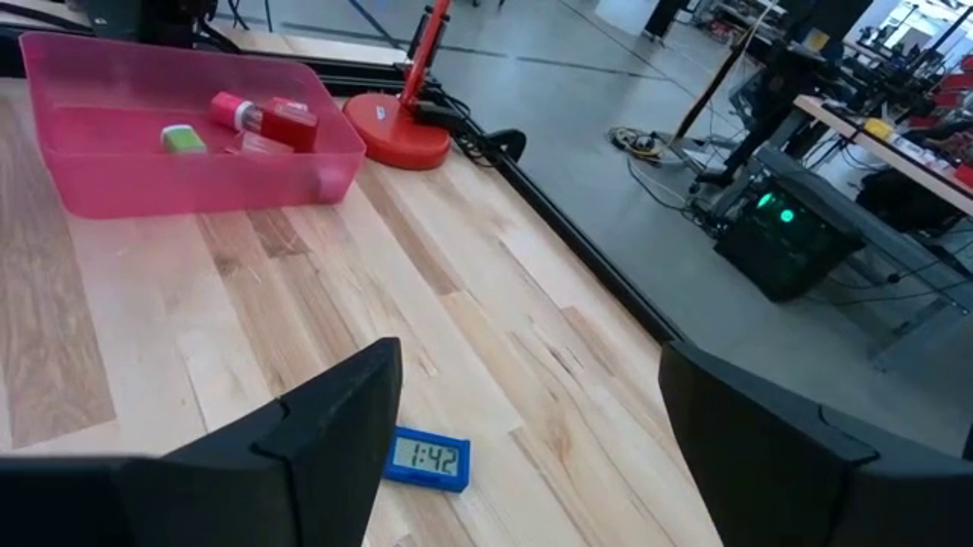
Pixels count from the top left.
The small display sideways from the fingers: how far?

5 centimetres left

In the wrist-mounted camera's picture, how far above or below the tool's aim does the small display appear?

18 centimetres down

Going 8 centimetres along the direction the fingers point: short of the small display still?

Yes

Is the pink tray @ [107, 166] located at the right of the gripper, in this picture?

No

